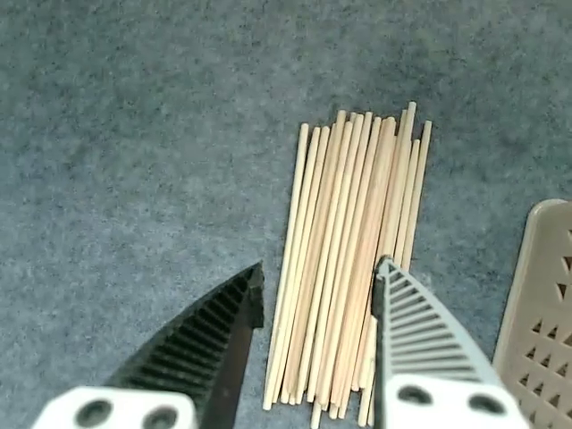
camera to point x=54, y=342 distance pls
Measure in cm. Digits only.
28.6
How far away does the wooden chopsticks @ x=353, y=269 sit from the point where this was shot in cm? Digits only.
27.0
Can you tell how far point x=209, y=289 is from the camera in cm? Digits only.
28.2
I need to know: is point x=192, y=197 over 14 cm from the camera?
yep
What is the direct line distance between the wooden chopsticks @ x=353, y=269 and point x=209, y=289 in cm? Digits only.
10.0
